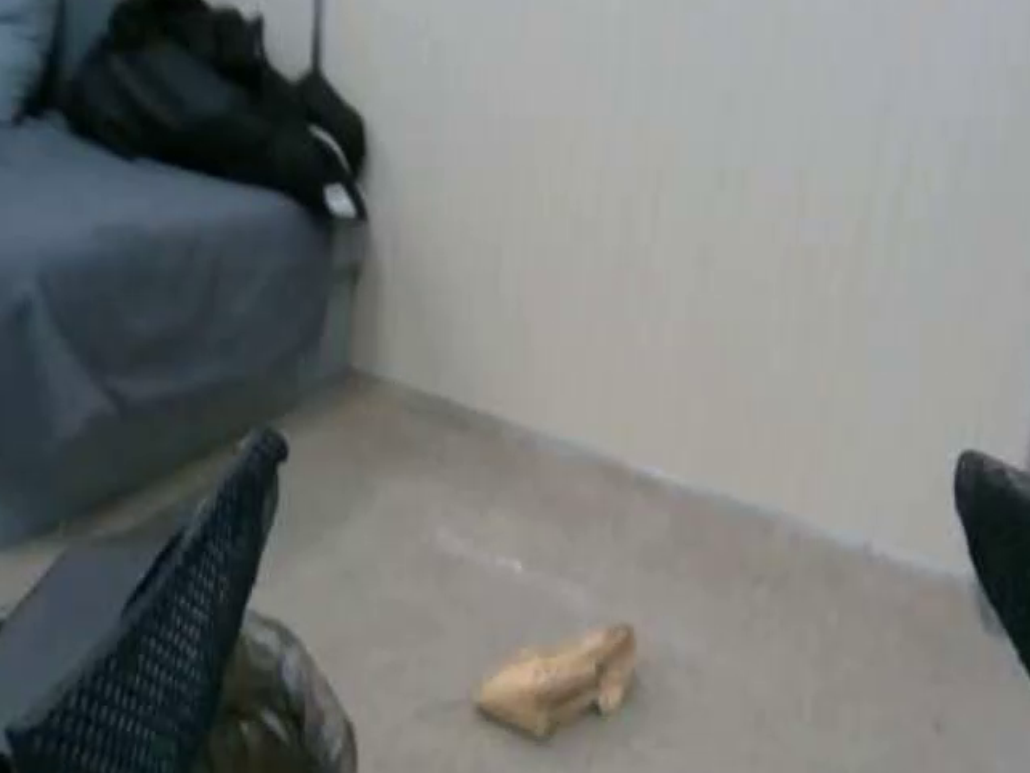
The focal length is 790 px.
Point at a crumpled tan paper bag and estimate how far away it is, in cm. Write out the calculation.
Location: (560, 677)
Edges: (479, 713), (634, 664)
Size in pixels = sqrt((634 - 479)^2 + (713 - 664)^2) = 163 px
True size: about 18.6 cm
Distance from the camera = focal length * true size / size in pixels = 790 * 18.6 / 163 = 90.1 cm
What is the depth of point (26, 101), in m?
1.37
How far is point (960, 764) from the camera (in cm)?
94.1
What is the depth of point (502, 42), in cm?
136.2
